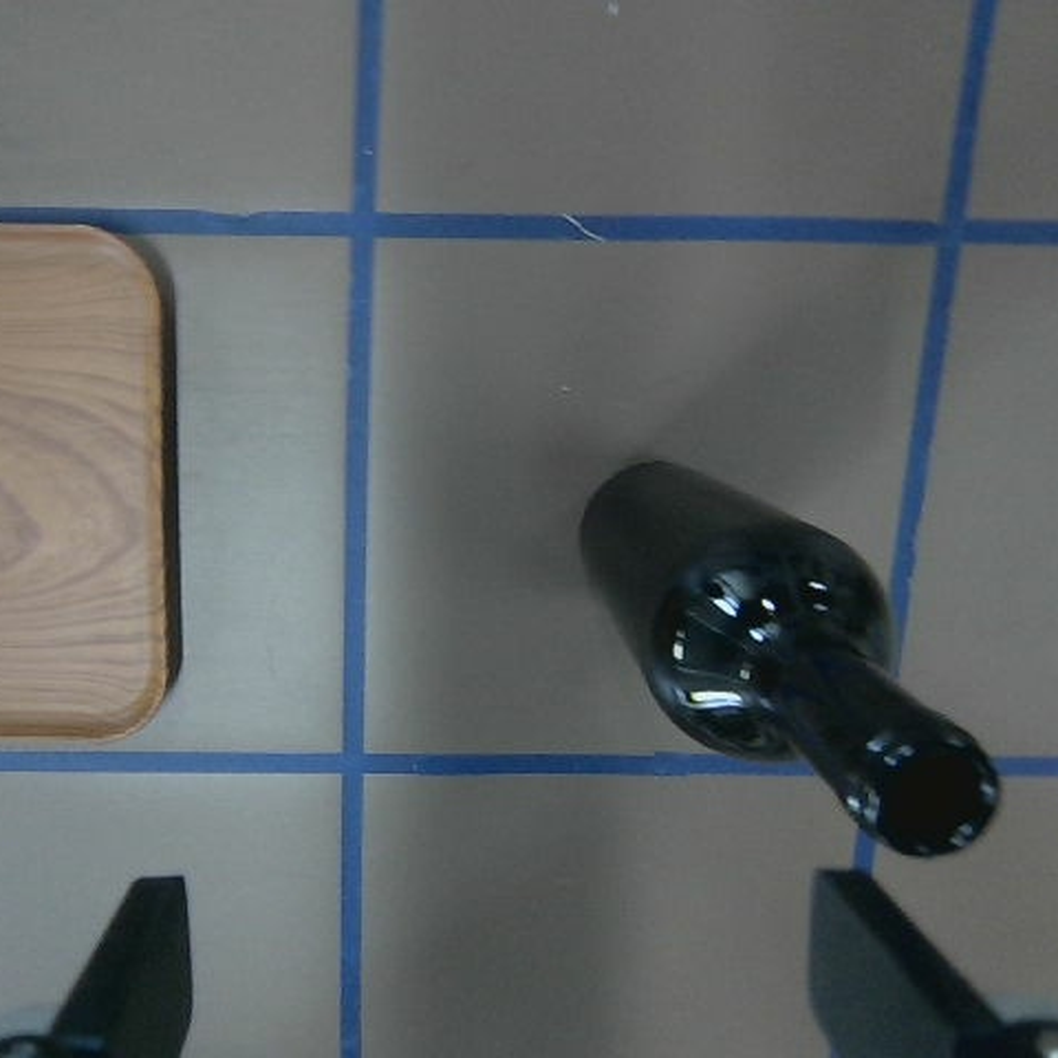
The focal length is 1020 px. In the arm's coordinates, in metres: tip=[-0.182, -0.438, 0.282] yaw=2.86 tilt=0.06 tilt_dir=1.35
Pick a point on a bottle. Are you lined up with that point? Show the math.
Bottle: pixel (752, 618)
Going straight down, the gripper lands at: (443, 547)
Gap right in the image ≈ 0.081 m
Gap up in the image ≈ 0.010 m (measured parallel to the ground, though from here the point appears below the landing spot)
Image right, in the arm's axes = (cos(yaw), sin(yaw)) = (cos(2.86), sin(2.86)) = (-0.961, 0.278)
Image up, in the arm's axes = (-sin(yaw), cos(yaw)) = (-0.278, -0.961)
Move = gap right × image right + gap up × image up = 0.081 × (-0.961, 0.278) + 0.010 × (-0.278, -0.961) = (-0.081, 0.013) m
New position = tip + move = (-0.182, -0.438) + (-0.081, 0.013) = (-0.263, -0.425) m
Length of the move = √((-0.081)² + 0.013²) = 0.082 m
Lined up (within 0.02 m)? 0.082 ≥ 0.02, so no
